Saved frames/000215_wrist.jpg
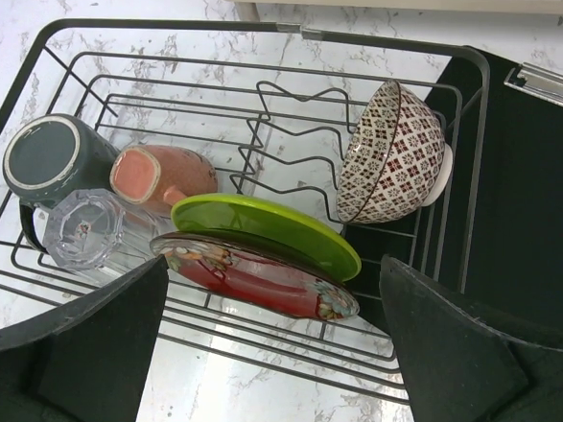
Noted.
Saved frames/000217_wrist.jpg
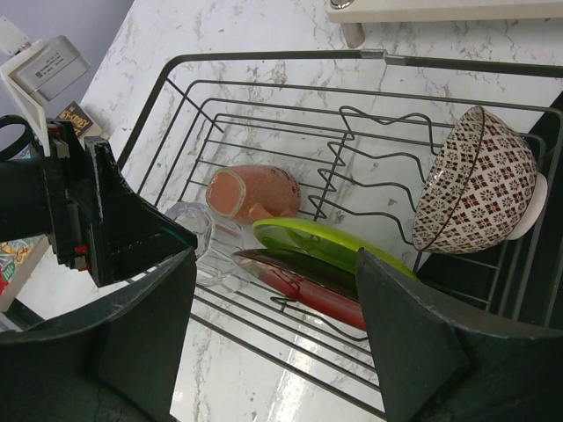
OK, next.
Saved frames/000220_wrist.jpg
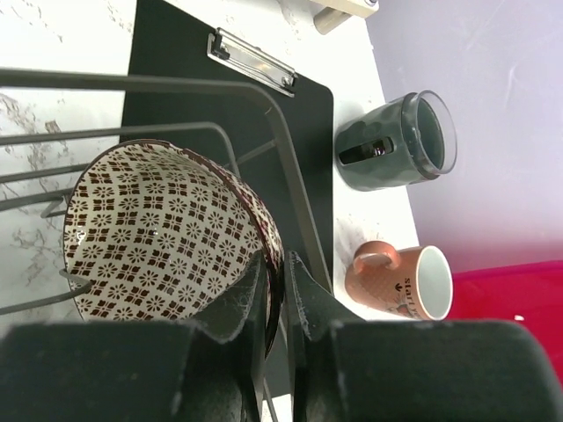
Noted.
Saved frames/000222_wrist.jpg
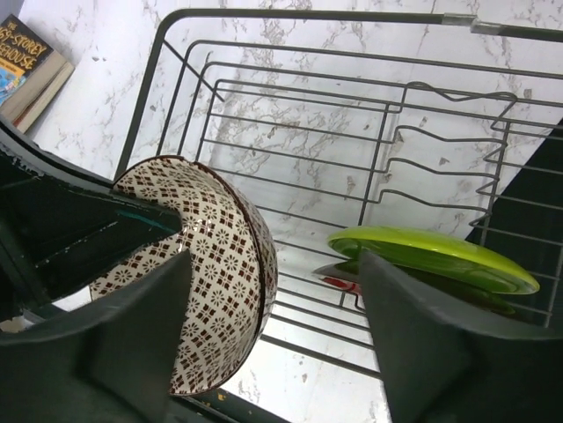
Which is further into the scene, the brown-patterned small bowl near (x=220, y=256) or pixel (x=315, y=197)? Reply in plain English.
The farther one is pixel (x=315, y=197).
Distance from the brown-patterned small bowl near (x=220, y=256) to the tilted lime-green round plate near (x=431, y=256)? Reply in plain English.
Around 12.6 centimetres, point to point.
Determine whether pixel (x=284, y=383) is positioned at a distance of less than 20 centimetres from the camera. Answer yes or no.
No
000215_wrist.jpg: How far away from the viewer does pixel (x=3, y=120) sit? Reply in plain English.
Somewhere near 34.8 centimetres.
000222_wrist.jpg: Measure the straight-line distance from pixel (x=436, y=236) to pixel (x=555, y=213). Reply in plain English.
Roughly 18.5 centimetres.
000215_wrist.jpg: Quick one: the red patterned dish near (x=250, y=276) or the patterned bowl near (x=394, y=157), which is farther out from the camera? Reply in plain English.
the red patterned dish
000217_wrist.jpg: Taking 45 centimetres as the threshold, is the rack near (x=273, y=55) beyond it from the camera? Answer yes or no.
No
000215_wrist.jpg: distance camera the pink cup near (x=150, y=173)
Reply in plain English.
It's about 29.3 centimetres away.
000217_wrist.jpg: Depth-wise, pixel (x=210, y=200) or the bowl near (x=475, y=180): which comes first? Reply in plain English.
Closer: the bowl near (x=475, y=180)
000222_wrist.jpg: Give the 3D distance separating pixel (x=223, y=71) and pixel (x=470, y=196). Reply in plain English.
Roughly 31.1 centimetres.
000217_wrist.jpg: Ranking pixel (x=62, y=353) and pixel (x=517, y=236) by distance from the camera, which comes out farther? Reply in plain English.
Farther: pixel (x=517, y=236)
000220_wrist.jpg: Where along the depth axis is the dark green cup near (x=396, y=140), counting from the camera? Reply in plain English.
It's roughly 31.8 centimetres from the lens.
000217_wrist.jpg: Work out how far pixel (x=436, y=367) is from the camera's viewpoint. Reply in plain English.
The depth is 7.4 centimetres.
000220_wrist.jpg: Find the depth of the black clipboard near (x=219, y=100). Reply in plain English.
The camera is 29.1 centimetres from the black clipboard near (x=219, y=100).
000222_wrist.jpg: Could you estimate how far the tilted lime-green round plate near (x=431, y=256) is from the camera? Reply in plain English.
About 20.5 centimetres from the camera.
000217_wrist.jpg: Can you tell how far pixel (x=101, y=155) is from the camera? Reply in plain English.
The depth is 21.1 centimetres.
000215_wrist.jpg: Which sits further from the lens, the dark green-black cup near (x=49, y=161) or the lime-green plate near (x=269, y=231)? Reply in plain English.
The dark green-black cup is further away.
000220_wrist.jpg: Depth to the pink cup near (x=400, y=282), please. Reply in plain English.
30.3 centimetres from the camera.
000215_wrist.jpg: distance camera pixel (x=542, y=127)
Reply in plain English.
Maybe 36.3 centimetres.
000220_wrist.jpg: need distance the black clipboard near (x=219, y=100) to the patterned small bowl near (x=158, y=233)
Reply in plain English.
Estimated: 15.1 centimetres.
